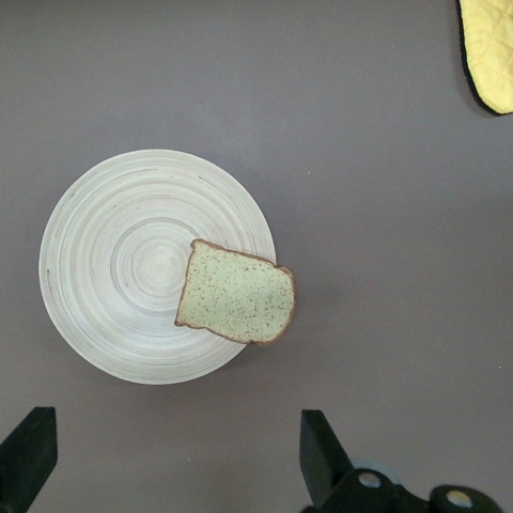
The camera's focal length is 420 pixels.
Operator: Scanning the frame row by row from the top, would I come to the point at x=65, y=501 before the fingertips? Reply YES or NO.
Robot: NO
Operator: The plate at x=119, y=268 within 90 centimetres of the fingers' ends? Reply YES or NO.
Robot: YES
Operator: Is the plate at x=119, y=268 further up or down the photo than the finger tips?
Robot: up
